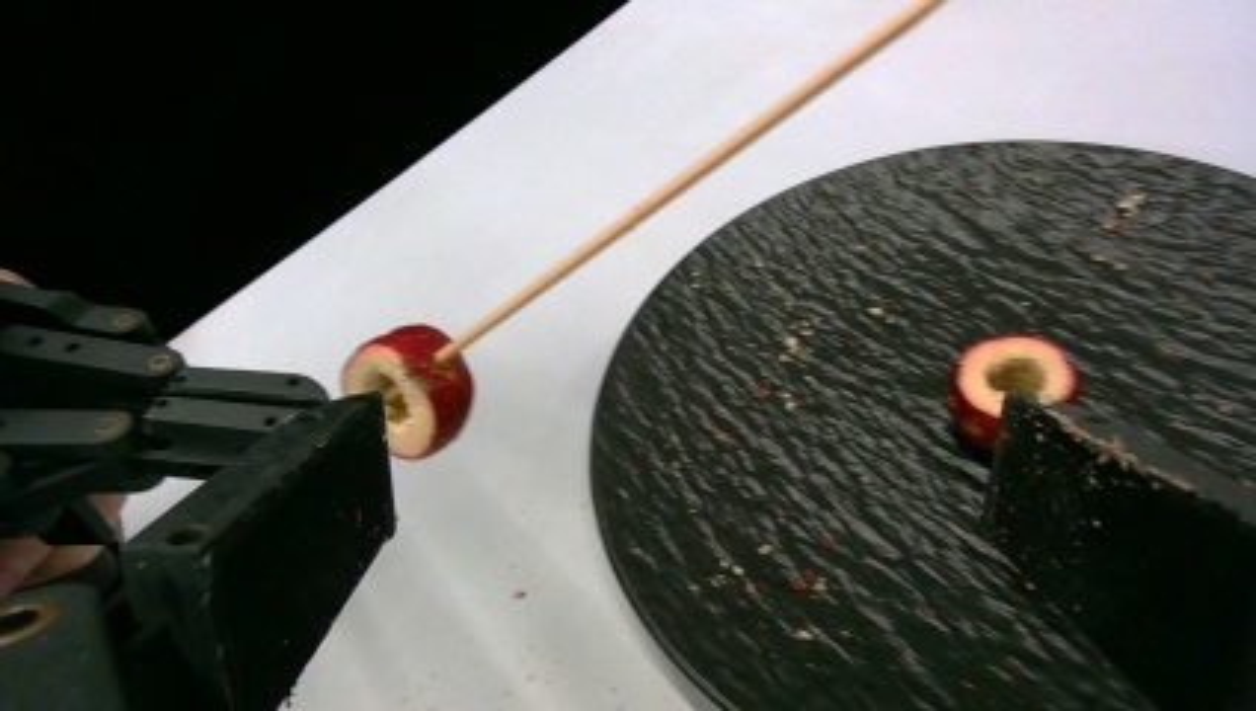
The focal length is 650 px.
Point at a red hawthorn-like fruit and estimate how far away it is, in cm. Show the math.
Pixel: (389, 368)
Edge pixels: (375, 338), (451, 436)
Size in the image = √((451 - 375)² + (436 - 338)²) = 124 px
Physical size ≈ 2.7 cm
Depth = focal length × physical size / size in the image = 650 × 2.7 / 124 = 14.2 cm
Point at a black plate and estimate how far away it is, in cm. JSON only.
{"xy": [786, 478], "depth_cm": 18.9}
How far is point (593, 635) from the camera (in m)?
0.192
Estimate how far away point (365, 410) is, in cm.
8.6
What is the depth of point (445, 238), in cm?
38.1
